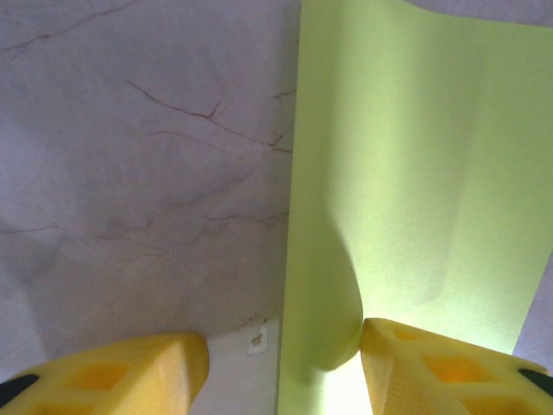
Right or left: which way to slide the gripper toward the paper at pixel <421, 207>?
right
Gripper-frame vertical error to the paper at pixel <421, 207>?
up 1.3 inches
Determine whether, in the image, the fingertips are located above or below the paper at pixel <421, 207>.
below
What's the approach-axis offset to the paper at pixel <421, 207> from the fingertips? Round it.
1 centimetre
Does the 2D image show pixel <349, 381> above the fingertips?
no
